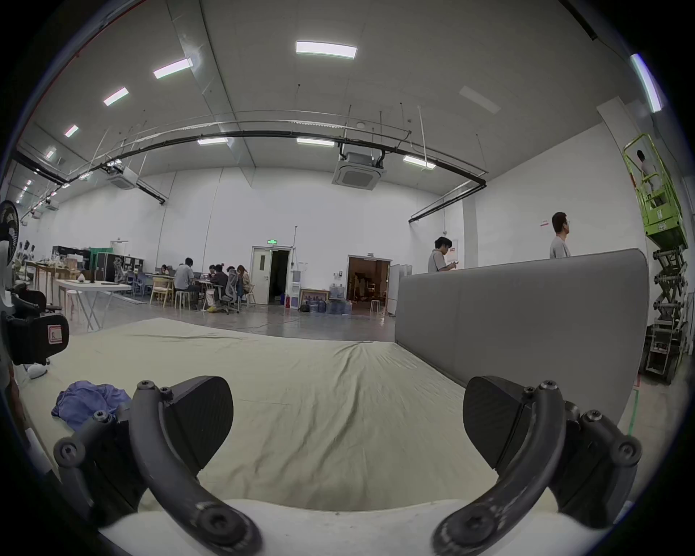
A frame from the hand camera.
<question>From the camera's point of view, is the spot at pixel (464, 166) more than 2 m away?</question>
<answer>yes</answer>
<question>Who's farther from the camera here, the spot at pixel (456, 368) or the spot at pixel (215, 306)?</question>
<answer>the spot at pixel (215, 306)</answer>
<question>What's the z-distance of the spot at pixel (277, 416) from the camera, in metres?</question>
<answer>around 0.49 m</answer>
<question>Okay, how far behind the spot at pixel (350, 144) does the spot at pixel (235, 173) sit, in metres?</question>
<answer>around 3.33 m</answer>
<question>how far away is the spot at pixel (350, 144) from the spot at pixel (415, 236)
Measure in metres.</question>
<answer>around 5.50 m</answer>
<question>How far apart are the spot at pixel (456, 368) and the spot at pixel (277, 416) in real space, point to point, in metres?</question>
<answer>around 0.73 m</answer>
